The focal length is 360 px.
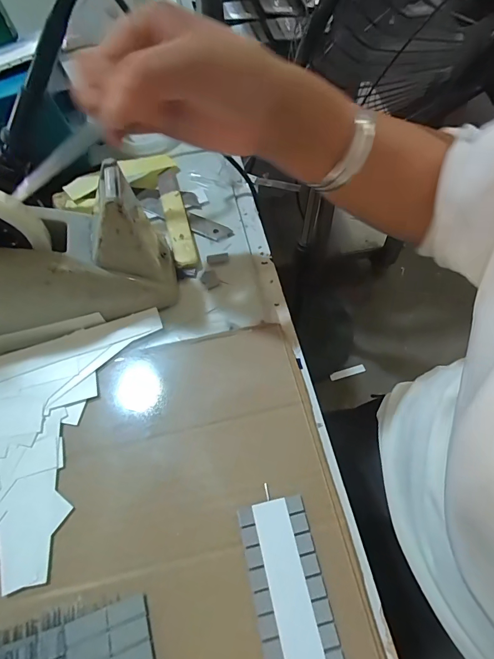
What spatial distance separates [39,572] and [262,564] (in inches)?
5.13

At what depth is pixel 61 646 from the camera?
18.1 cm

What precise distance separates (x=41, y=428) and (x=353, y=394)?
905 millimetres

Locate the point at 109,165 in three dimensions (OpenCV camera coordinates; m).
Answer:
(-0.091, -0.108, 0.240)

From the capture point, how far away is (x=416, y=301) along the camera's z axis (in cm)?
113.5

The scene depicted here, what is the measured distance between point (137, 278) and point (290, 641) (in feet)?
0.802

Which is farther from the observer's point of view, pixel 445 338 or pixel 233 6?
pixel 445 338

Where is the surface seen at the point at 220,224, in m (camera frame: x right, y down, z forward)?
(-0.025, -0.100, 0.346)

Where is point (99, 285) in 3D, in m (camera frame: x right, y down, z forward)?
(-0.108, -0.032, 0.266)

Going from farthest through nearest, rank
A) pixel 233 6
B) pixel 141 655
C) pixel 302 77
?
pixel 233 6 → pixel 302 77 → pixel 141 655

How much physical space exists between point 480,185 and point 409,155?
2.23 inches

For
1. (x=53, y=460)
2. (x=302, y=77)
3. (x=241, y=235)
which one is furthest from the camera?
(x=241, y=235)

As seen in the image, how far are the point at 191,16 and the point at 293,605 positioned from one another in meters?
0.317

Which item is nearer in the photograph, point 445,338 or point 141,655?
point 141,655

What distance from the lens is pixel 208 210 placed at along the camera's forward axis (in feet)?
1.170

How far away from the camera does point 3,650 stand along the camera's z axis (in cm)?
18.0

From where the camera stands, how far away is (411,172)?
0.887 feet

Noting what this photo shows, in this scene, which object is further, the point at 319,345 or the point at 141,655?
the point at 319,345

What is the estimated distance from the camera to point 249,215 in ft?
1.159

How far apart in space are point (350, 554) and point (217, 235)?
268 mm

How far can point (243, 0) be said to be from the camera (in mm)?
759

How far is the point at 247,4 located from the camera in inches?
29.56

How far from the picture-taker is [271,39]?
0.671m
